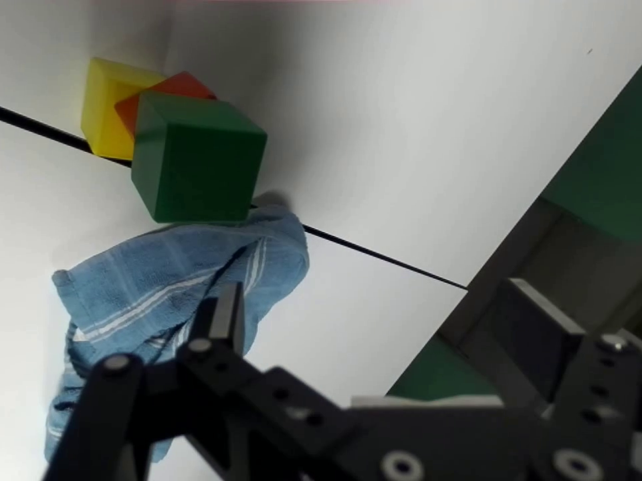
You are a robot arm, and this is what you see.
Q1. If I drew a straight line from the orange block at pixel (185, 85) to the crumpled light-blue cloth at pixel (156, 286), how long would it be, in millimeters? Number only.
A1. 187

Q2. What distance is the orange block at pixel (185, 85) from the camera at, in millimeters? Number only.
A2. 261

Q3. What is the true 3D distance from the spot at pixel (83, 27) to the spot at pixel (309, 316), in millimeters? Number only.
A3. 392

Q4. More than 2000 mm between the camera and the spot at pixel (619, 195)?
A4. nope

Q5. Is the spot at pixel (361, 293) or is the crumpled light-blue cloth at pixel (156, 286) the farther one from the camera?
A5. spot at pixel (361, 293)

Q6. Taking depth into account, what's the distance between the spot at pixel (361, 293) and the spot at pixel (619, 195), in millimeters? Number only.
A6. 717

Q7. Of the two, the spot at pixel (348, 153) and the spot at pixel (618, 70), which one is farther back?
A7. spot at pixel (618, 70)

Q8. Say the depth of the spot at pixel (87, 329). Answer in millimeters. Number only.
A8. 358

